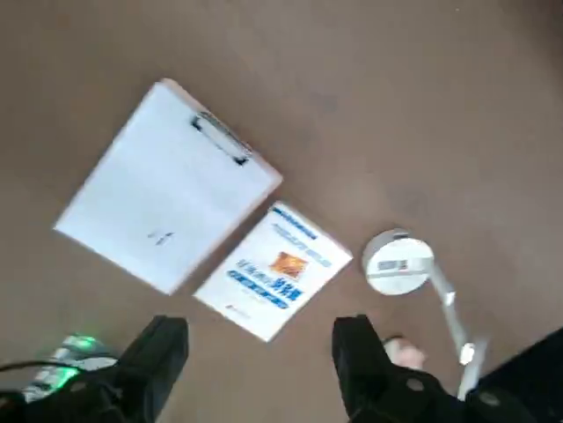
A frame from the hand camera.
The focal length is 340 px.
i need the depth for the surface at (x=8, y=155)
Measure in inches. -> 19.5 in
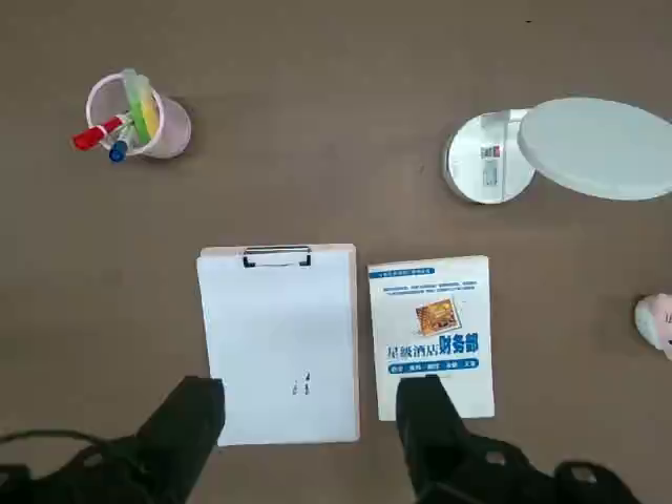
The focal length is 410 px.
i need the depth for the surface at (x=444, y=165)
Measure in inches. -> 21.7 in
